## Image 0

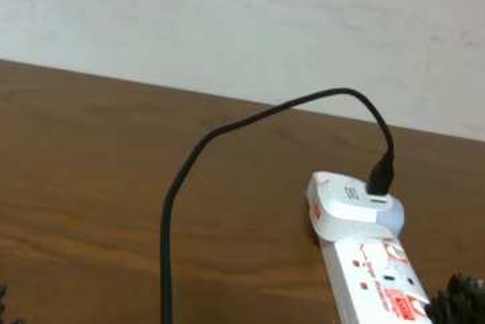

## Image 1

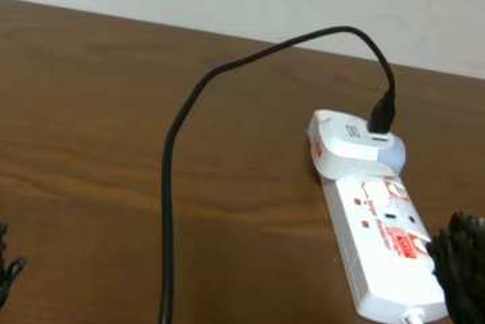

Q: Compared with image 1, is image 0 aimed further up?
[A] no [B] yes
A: [B] yes
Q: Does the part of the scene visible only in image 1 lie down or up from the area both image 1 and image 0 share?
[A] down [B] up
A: [A] down
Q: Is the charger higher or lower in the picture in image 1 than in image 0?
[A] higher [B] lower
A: [A] higher
